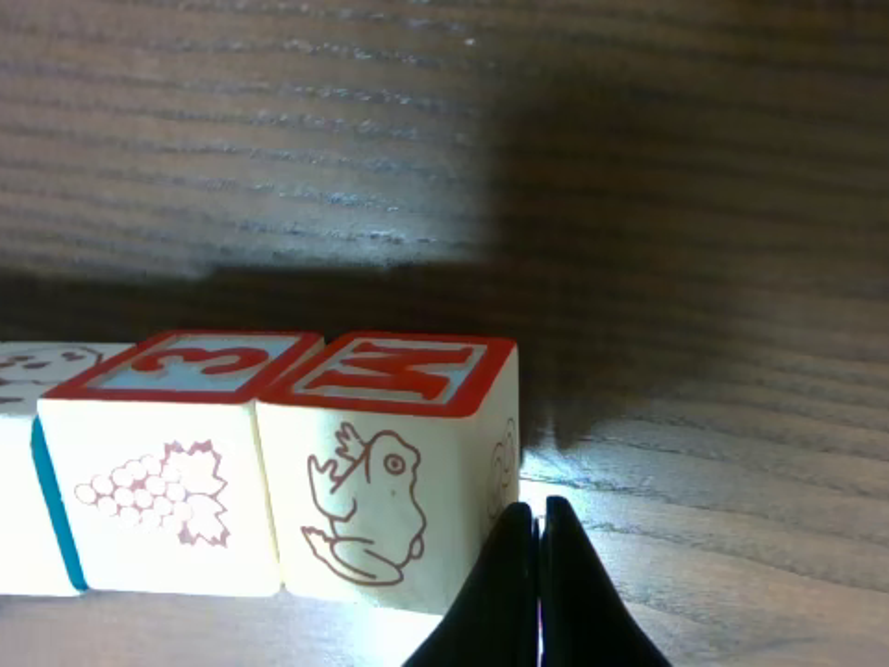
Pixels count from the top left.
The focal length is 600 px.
the white block located at (389,417) real width: 0.035 m
distance camera to the white block located at (389,417): 0.076 m
